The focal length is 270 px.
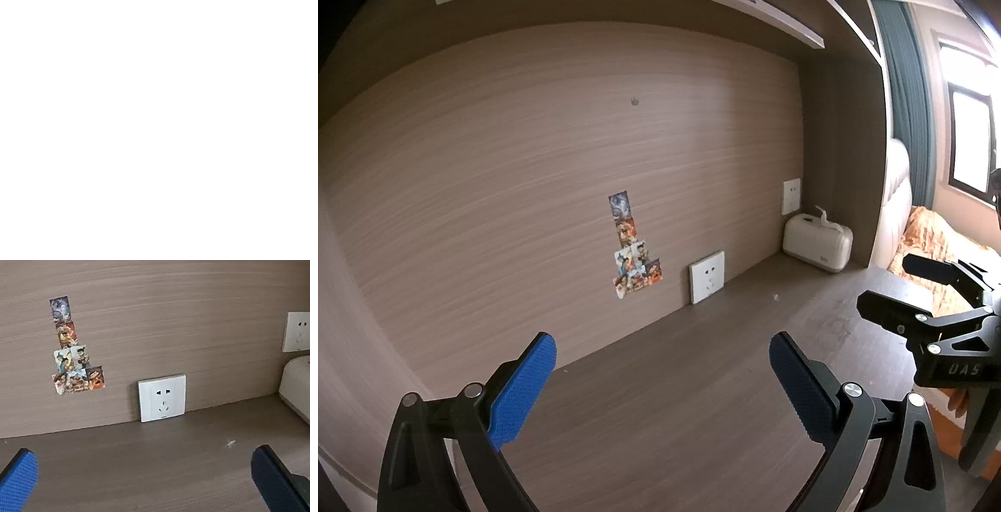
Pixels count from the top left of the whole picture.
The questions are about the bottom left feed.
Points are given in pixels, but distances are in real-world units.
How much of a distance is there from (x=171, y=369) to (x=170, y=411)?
0.271 feet

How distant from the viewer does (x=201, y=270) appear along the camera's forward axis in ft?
1.241

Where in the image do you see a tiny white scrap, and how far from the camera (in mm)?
[230,443], 423 mm

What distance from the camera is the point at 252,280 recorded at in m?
0.401

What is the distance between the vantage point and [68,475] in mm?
375

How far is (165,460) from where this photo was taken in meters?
0.400

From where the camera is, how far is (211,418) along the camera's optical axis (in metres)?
0.485

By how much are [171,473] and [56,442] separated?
0.216 metres

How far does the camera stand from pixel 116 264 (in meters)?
0.349

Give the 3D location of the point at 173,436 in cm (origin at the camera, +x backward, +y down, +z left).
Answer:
(-44.8, 8.7, -3.2)

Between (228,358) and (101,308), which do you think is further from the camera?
(228,358)

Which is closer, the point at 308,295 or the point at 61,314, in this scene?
the point at 61,314

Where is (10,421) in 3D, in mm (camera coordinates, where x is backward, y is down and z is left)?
(-435, 68, 267)

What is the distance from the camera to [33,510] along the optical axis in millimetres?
313

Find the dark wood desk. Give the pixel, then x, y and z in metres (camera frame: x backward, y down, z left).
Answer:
(145, 504), at (-0.330, 0.159, 0.012)

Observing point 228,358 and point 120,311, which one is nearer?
point 120,311

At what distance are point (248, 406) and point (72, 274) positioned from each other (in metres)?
0.403

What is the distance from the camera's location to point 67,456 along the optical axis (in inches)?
16.22

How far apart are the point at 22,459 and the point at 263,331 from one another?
0.463 metres
